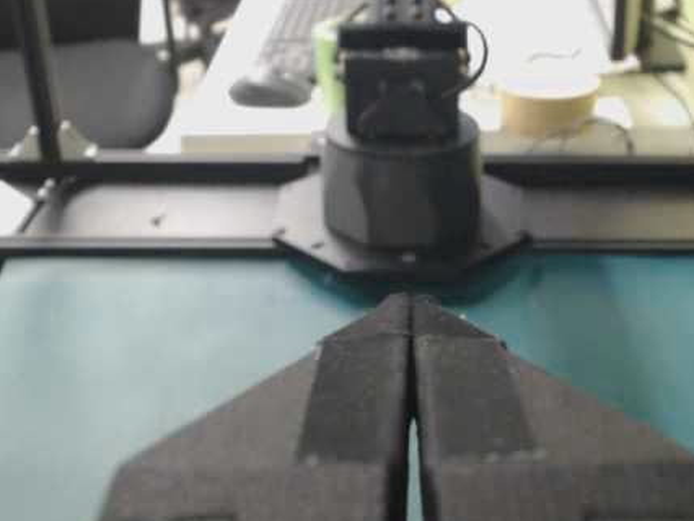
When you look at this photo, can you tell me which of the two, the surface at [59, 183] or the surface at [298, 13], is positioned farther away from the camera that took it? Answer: the surface at [298, 13]
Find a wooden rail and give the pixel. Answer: no wooden rail visible
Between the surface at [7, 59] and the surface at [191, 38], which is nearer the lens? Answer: the surface at [7, 59]
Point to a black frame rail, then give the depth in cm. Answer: [676, 209], 73.8 cm
